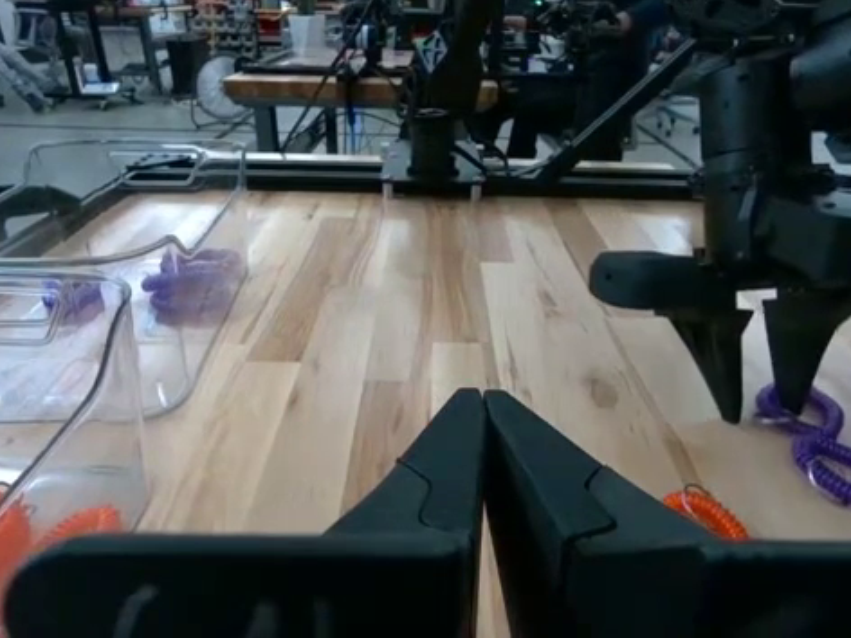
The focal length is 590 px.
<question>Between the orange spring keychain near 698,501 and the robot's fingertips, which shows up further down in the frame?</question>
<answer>the orange spring keychain near 698,501</answer>
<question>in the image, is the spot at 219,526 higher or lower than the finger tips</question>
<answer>lower</answer>
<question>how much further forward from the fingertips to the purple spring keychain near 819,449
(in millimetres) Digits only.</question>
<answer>179</answer>
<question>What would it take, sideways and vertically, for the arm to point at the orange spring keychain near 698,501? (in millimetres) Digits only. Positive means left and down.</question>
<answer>(-113, 119)</answer>
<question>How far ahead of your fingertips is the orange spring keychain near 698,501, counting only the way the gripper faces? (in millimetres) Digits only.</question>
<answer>133</answer>
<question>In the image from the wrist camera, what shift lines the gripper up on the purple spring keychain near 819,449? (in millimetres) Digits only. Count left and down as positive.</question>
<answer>(-199, 120)</answer>
